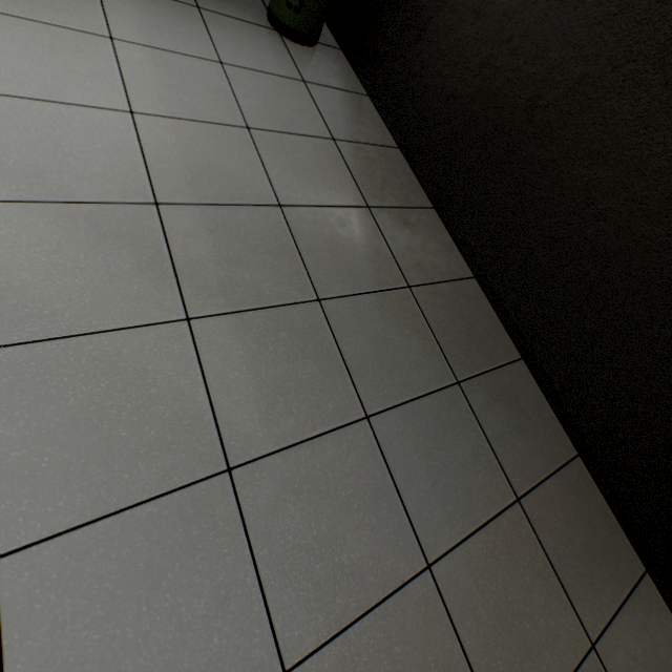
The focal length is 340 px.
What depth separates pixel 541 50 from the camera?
1500 mm

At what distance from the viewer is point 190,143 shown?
4.82 feet

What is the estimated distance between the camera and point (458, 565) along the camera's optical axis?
1.12 metres

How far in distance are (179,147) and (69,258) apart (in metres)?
0.70

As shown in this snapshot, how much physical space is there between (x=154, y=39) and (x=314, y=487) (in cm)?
222

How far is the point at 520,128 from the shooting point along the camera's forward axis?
1.63 metres

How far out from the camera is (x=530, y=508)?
52.6 inches

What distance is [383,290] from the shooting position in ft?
5.07

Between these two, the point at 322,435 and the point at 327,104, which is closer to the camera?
the point at 322,435

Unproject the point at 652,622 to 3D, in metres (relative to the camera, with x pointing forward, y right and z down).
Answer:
(1.33, 1.25, 1.13)

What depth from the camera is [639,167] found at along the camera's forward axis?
130 cm

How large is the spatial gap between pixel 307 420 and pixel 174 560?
1.65 feet

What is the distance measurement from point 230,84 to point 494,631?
2590 mm

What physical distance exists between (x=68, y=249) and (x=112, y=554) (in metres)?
0.90

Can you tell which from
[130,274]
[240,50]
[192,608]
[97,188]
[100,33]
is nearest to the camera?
[192,608]

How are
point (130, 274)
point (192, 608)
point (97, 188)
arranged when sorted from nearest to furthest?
1. point (192, 608)
2. point (130, 274)
3. point (97, 188)

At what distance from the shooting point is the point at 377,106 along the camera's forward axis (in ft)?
7.55

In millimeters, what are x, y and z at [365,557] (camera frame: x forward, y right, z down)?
(1015, 90, 667)

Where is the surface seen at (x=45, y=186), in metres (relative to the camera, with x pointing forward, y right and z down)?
(1.12, -0.97, -0.50)

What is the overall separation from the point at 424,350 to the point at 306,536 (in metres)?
0.87

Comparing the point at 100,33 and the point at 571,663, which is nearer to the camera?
the point at 571,663

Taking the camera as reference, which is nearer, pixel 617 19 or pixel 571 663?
pixel 571 663

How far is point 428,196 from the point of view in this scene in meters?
2.05
